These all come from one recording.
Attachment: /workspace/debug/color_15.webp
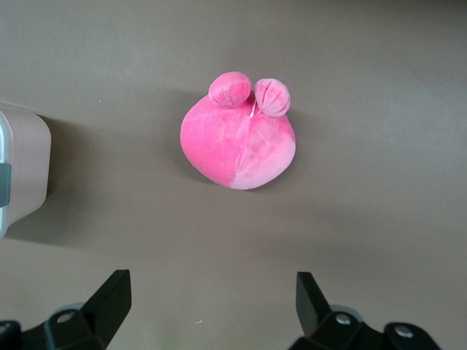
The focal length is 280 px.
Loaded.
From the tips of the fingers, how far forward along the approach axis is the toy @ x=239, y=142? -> Approx. 246 millimeters
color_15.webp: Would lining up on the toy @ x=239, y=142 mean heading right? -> Yes
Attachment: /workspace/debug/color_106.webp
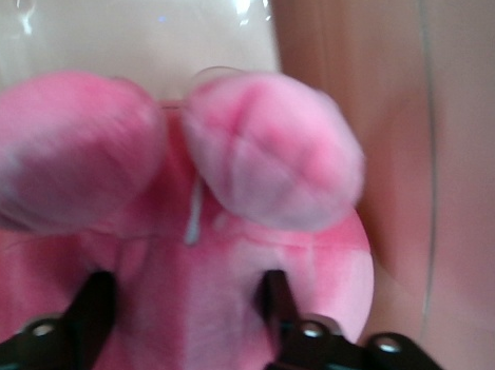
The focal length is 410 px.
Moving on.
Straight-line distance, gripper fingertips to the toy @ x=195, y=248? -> Approx. 24 millimeters
